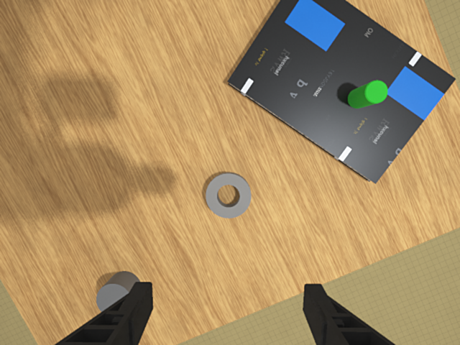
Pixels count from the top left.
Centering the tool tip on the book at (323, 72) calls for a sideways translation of 0.12 metres right.
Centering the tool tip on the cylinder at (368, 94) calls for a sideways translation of 0.16 metres right.
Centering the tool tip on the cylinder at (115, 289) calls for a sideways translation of 0.16 metres left.
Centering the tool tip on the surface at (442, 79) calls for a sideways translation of 0.27 metres right.
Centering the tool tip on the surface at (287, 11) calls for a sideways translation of 0.07 metres right.
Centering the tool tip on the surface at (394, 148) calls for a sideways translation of 0.22 metres right.
